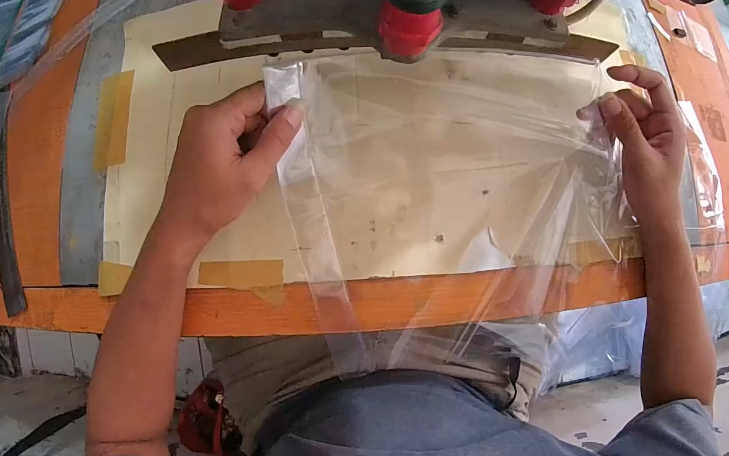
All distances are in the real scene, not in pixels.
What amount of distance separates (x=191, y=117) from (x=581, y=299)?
376mm

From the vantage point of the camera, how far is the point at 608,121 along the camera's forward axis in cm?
26.5

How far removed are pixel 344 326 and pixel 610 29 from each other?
0.457 meters

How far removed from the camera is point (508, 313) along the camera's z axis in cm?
32.0

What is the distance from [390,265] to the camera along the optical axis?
1.054ft

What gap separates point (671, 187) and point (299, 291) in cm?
34.6

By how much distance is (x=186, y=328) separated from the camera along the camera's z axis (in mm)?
319

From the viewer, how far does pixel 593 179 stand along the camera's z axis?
0.974 ft

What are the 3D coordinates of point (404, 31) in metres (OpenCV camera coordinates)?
(0.023, -0.120, 0.209)

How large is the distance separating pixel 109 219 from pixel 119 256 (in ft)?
0.128

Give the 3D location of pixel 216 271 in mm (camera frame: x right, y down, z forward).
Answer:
(-132, 37, 321)

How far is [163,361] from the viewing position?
0.278 m

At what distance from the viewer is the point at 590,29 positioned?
343 millimetres

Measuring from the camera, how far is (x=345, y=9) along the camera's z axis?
0.224 metres

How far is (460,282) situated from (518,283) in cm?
5.4

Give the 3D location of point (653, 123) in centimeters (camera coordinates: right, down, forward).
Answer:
(25.2, -9.6, 25.5)

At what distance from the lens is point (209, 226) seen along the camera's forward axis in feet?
0.864
